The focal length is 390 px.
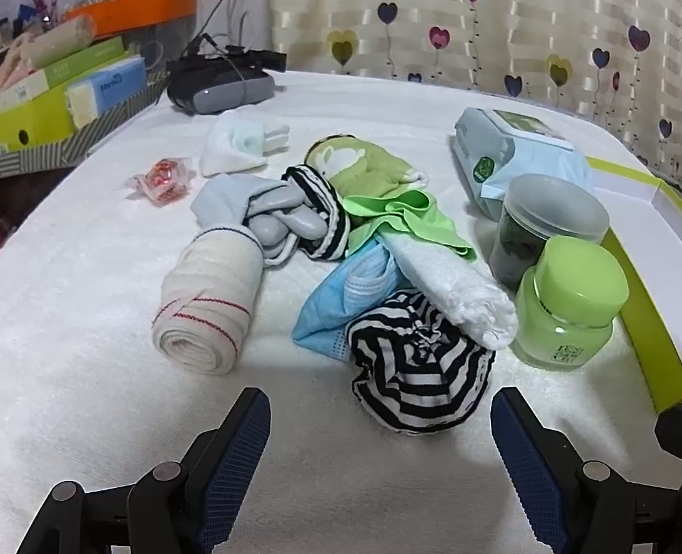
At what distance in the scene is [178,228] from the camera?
27.2 centimetres

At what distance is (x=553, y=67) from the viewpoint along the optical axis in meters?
0.66

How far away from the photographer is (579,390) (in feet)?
0.57

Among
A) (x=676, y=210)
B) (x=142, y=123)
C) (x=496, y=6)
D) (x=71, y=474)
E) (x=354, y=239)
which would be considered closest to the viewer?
(x=71, y=474)

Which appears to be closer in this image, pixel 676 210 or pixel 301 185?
pixel 301 185

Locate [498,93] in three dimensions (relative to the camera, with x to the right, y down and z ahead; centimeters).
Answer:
(32.1, -39.0, 69.4)

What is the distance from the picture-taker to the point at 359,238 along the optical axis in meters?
0.23

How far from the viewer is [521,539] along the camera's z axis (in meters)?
0.12

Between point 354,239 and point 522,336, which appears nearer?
point 522,336

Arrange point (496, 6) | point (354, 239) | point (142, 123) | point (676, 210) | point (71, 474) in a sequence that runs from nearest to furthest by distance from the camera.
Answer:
point (71, 474) < point (354, 239) < point (676, 210) < point (142, 123) < point (496, 6)

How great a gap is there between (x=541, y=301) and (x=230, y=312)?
0.484 feet

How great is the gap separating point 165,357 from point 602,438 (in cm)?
23.5

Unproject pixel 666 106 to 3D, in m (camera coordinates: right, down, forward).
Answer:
(0.772, -0.433, 0.613)

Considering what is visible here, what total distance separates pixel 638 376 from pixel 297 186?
250mm

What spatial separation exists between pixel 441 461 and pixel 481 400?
0.129ft

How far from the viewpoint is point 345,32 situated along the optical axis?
2.080 feet

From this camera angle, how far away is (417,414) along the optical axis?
16.2 centimetres

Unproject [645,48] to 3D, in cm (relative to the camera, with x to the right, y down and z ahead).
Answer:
(69.1, -55.7, 56.8)

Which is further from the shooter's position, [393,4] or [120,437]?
[393,4]

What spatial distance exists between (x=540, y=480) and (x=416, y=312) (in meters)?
0.11

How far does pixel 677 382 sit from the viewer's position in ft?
0.47

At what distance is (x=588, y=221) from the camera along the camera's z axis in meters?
0.19

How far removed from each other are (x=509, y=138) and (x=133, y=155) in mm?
381
